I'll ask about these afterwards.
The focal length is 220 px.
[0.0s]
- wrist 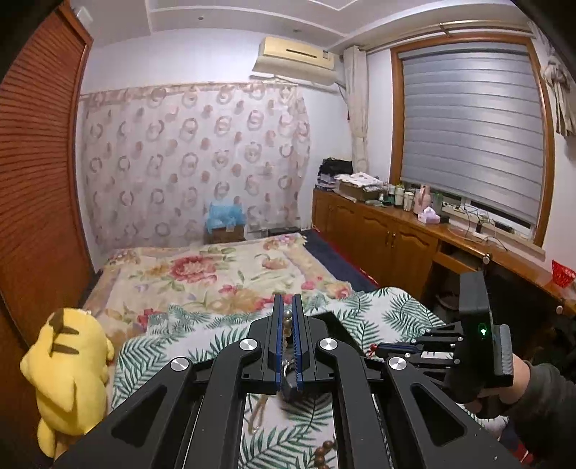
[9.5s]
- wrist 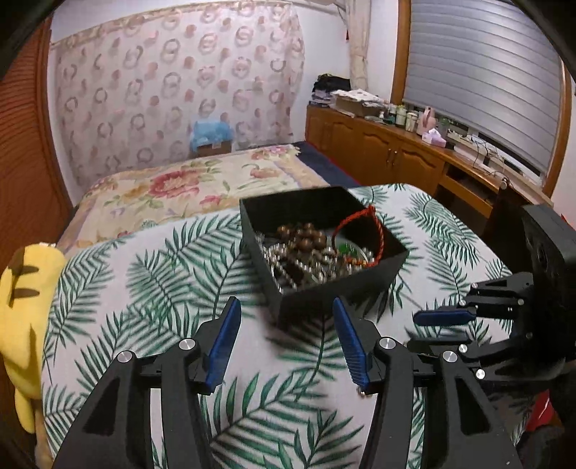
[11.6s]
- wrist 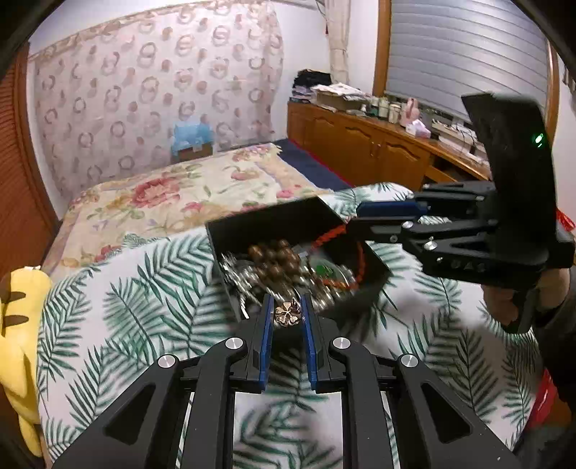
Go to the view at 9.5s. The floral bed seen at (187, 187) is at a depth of 0.9 metres.
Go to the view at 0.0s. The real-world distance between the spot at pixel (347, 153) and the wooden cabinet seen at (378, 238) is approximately 1.2 metres.
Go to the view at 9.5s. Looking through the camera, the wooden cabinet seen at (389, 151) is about 1.3 metres away.
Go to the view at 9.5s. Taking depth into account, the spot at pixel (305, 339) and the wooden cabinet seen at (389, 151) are 1.5 metres apart.
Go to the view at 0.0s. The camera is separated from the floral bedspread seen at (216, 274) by 1.1 metres.
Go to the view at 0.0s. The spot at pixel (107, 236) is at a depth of 1.6 metres.
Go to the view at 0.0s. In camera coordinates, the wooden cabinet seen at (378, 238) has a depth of 1.6 metres.
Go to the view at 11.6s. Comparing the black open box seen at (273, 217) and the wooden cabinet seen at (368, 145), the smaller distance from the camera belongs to the black open box.
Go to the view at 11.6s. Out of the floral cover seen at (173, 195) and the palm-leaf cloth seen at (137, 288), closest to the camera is the palm-leaf cloth.
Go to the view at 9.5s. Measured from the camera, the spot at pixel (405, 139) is 1.2 metres away.
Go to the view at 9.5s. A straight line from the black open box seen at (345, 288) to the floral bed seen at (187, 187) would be 1.0 metres long.
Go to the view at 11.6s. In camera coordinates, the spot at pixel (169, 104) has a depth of 1.4 metres.
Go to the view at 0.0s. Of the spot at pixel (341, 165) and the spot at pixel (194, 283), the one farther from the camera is the spot at pixel (341, 165).
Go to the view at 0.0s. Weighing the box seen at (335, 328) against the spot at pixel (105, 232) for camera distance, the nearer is the box seen at (335, 328).
